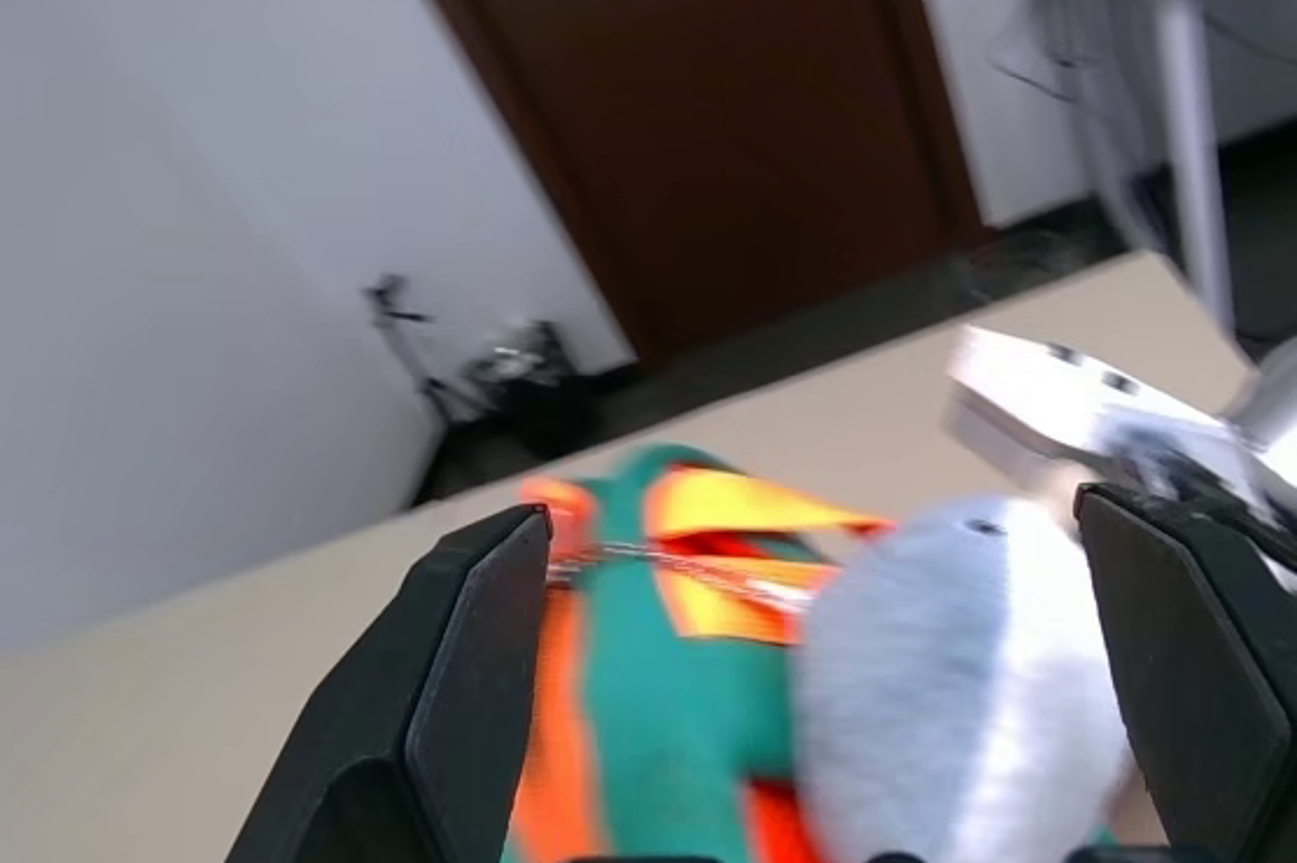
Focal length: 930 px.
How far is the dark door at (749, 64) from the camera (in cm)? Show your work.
Real size ≈ 91.5 cm
Endpoints: (523, 150), (920, 0)
Apparent size = √((920 - 523)² + (150 - 0)²) = 424 px
Depth = focal length × real size / apparent size = 930 × 91.5 / 424 = 200.7 cm
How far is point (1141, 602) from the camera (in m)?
0.104
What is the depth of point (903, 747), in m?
0.164
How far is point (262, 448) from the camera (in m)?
1.910
